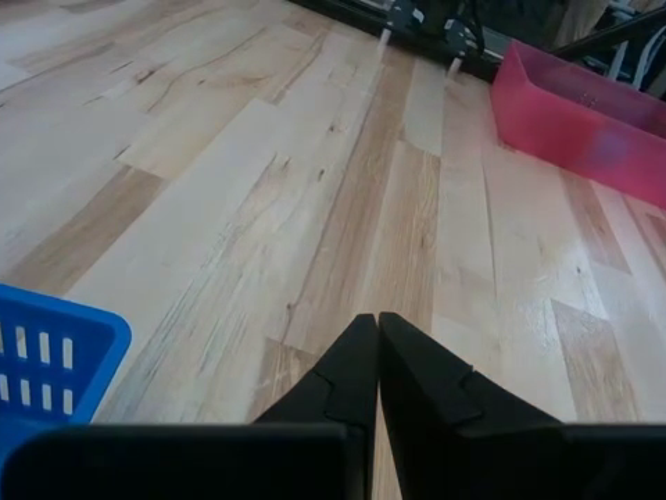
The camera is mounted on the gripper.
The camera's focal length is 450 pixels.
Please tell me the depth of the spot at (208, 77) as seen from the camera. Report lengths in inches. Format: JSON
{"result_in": 15.8}

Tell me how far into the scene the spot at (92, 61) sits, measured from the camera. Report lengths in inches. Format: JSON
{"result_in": 14.2}

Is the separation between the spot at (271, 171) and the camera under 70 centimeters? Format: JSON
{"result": true}

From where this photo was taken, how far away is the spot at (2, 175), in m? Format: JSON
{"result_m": 0.246}

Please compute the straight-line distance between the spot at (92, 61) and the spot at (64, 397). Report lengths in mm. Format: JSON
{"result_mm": 302}

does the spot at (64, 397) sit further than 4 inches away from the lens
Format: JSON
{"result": true}

